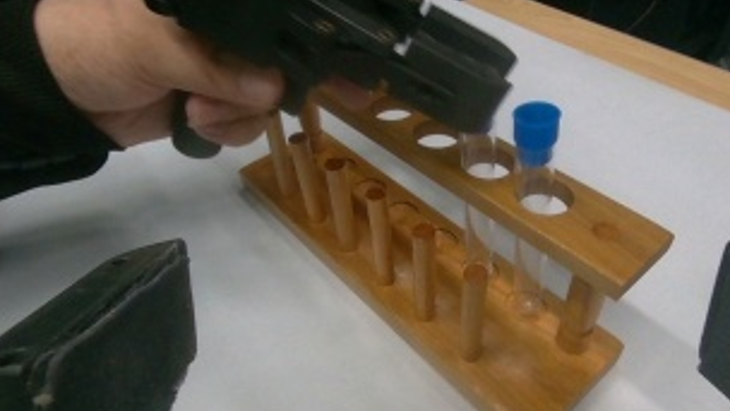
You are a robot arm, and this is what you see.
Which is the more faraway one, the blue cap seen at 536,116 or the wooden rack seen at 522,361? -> Looks like the wooden rack.
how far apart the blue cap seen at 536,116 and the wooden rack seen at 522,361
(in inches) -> ~4 inches
